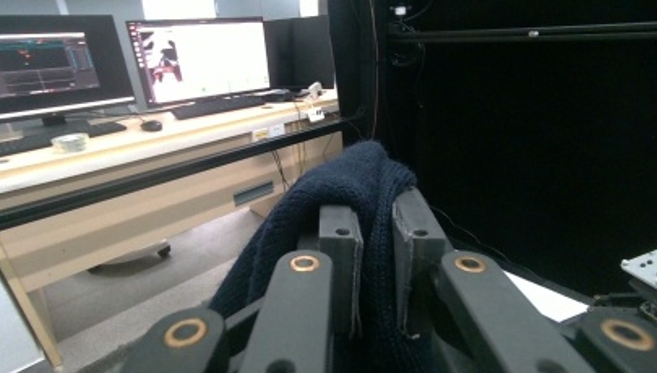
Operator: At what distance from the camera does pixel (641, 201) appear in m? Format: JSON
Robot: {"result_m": 1.074}
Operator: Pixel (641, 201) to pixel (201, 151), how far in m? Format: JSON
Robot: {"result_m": 1.545}
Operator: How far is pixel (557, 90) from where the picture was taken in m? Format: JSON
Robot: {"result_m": 1.171}
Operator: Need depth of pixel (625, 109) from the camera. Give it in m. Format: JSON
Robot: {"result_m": 1.049}
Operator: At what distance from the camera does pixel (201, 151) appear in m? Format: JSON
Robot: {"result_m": 1.441}
